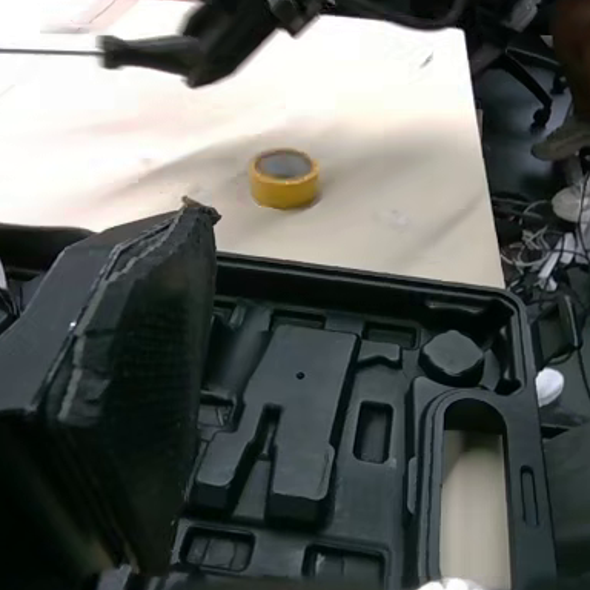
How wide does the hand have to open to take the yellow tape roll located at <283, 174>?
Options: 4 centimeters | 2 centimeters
4 centimeters
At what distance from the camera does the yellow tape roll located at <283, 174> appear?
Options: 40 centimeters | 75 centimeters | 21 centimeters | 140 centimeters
40 centimeters
